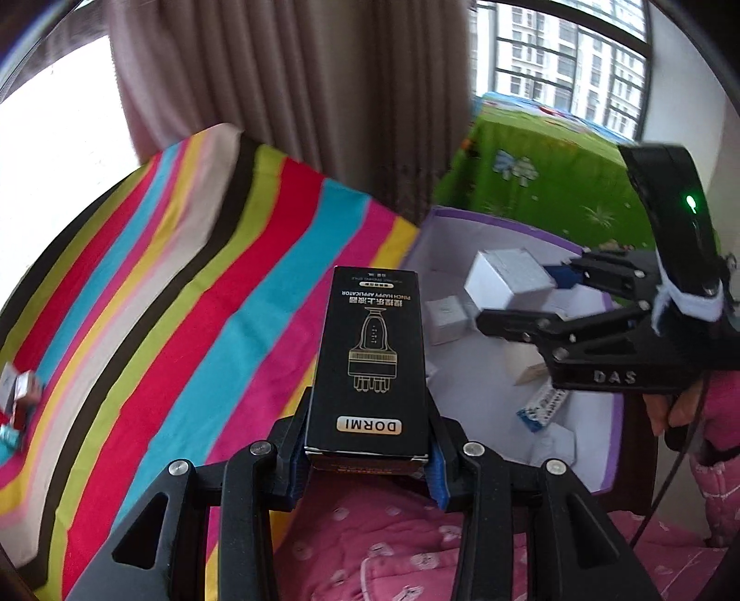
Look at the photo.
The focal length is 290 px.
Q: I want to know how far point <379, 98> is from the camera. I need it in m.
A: Approx. 0.662 m.
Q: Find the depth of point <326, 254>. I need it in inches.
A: Approx. 13.0 in.
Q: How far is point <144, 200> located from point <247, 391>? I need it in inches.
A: Approx. 17.8 in.
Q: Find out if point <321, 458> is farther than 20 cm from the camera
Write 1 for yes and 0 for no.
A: 0
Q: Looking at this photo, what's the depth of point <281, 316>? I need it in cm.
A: Approx. 28.8 cm.
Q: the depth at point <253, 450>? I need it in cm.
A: Approx. 7.4 cm.
